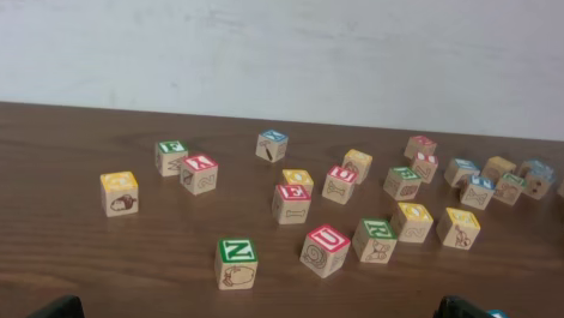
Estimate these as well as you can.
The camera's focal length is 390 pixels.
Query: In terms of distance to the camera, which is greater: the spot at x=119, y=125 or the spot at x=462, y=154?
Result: spot at x=462, y=154
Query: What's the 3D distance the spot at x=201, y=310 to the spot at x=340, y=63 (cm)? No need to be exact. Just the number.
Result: 46
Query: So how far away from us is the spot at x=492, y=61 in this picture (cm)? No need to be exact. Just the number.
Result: 69
